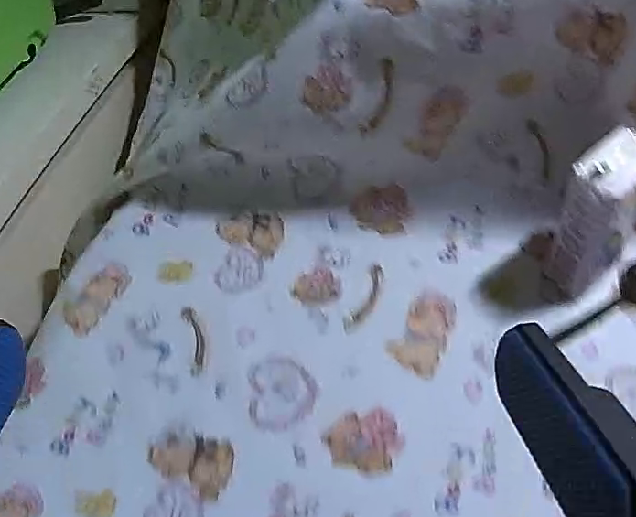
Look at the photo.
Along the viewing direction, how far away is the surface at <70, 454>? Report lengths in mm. 225 millimetres
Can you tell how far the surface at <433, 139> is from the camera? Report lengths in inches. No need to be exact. 11 inches
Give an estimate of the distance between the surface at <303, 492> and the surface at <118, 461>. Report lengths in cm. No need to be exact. 8 centimetres
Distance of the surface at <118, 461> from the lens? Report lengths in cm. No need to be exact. 22 centimetres
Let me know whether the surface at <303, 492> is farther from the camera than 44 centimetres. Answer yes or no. no
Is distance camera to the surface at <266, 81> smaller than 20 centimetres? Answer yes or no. no
